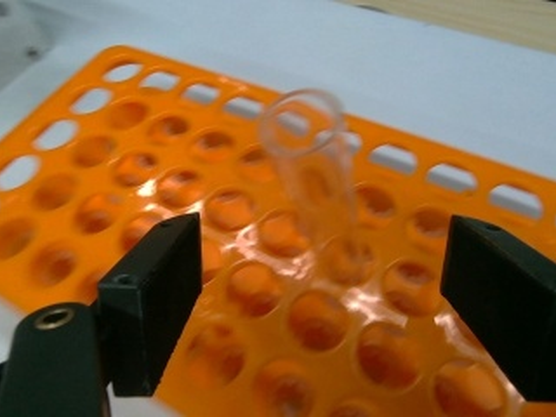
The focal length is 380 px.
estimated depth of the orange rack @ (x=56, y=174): 0.151 meters
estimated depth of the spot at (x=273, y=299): 0.119 meters
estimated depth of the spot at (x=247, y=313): 0.118 meters
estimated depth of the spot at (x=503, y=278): 0.072 meters
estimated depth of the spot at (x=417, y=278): 0.120 meters
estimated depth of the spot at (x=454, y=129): 0.207 meters
